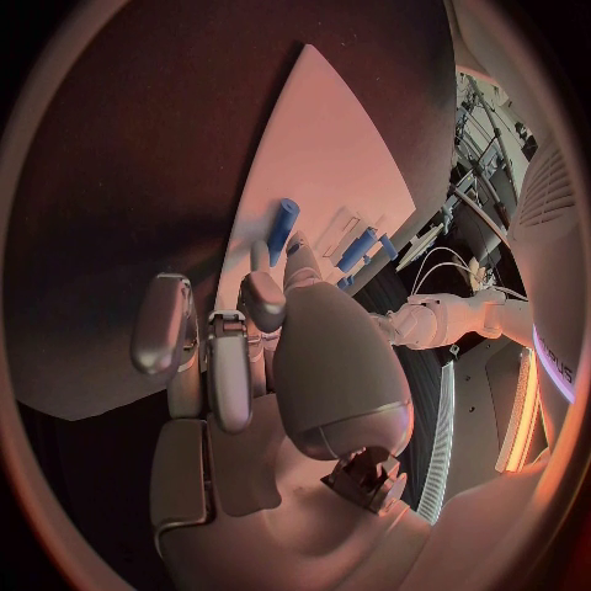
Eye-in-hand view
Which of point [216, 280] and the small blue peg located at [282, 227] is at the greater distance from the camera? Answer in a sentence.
In this photo, of point [216, 280] and the small blue peg located at [282, 227], the more distant one is point [216, 280].

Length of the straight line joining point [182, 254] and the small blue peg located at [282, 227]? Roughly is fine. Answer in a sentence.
In the real scene, point [182, 254] and the small blue peg located at [282, 227] are separated by 7 centimetres, point to point.

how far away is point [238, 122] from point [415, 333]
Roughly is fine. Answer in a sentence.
The 3D distance between point [415, 333] and point [238, 122] comes to 42 centimetres.

